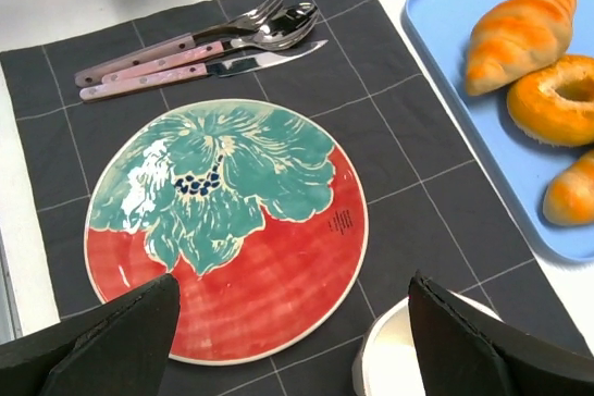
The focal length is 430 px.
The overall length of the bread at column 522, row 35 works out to 10 cm.
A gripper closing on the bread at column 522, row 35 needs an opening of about 7 cm.
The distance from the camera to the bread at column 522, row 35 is 34 cm.
